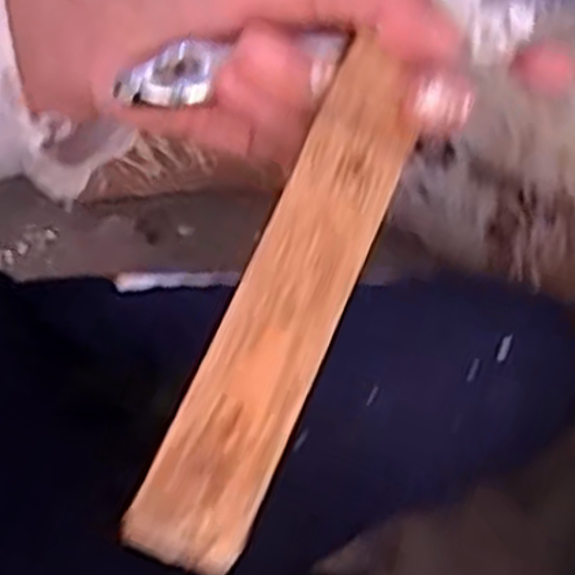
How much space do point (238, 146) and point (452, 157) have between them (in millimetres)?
653

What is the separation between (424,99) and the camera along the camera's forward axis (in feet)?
0.901

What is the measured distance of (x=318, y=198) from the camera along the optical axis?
266 mm

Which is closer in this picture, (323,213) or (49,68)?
(323,213)

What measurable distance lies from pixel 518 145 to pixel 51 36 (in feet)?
1.668

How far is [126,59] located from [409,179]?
0.781 meters

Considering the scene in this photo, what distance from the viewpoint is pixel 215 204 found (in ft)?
4.312

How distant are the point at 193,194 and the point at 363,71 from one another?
1.043m

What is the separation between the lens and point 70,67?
0.307m

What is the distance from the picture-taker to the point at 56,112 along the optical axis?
320 mm

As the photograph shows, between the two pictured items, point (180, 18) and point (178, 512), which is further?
point (180, 18)

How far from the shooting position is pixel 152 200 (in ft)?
4.438

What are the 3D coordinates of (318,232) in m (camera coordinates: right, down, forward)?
(0.008, -0.014, 0.265)

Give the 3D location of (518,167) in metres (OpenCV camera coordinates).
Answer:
(0.181, -0.095, 0.792)

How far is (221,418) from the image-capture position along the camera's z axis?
243mm

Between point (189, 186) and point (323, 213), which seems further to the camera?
point (189, 186)

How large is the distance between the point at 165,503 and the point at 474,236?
0.869 metres

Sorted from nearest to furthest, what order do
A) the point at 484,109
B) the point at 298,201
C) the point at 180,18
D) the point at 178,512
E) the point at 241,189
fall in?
1. the point at 178,512
2. the point at 298,201
3. the point at 180,18
4. the point at 484,109
5. the point at 241,189

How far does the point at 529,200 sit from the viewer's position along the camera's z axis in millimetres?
884

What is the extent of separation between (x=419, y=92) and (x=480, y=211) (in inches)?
29.88

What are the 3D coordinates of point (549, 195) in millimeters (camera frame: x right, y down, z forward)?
(218, -76, 837)

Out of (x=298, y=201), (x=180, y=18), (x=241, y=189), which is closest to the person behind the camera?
(x=298, y=201)

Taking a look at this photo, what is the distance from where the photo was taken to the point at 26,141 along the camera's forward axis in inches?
12.88
